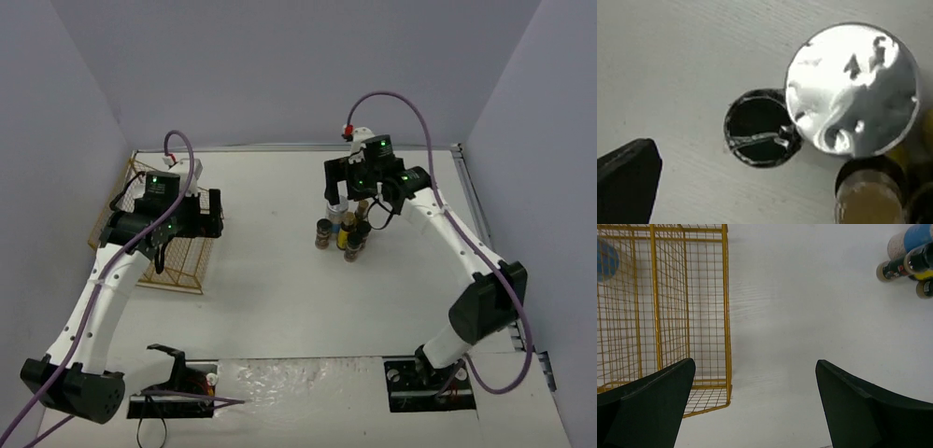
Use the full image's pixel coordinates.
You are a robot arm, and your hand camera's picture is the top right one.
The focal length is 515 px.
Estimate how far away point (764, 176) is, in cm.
36.9
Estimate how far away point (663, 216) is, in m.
0.379
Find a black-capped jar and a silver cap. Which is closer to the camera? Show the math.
Black-capped jar: pixel (762, 127), depth ≈ 26.2 cm
Silver cap: pixel (851, 87), depth ≈ 21.3 cm
Depths: 21.3 < 26.2
Closer to the camera: silver cap
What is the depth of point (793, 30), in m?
0.368
